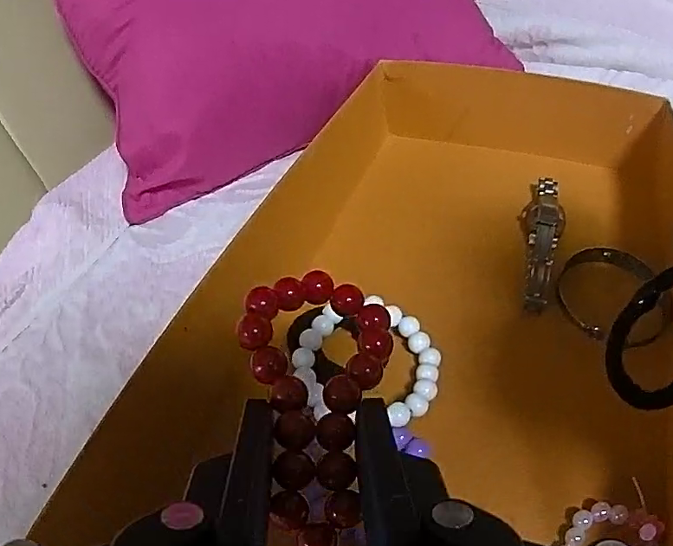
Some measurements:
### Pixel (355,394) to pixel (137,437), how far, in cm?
9.4 centimeters

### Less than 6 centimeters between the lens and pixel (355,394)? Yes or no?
No

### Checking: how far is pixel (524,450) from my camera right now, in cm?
19.4 centimeters

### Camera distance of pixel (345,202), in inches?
12.8 inches

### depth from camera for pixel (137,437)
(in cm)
17.2 centimeters

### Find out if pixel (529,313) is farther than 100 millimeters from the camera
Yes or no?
Yes

